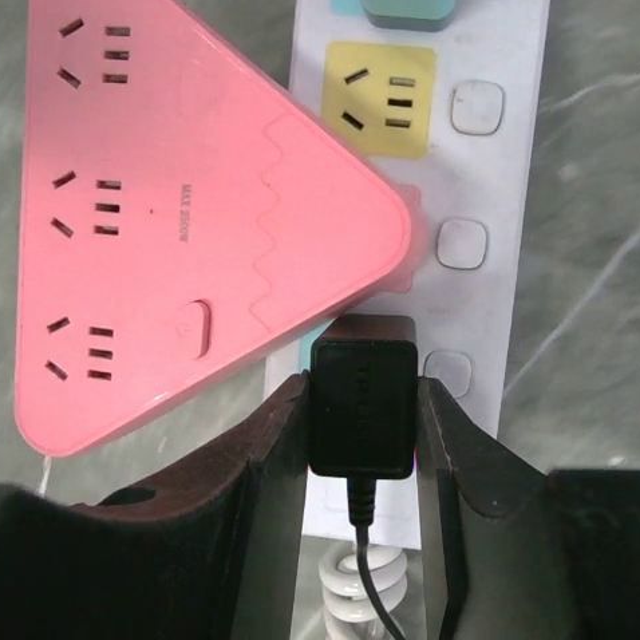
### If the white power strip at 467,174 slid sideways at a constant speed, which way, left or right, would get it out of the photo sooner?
Right.

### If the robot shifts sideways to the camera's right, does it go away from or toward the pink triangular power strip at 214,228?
Away from.

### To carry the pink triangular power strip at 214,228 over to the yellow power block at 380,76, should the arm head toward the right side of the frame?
Yes.

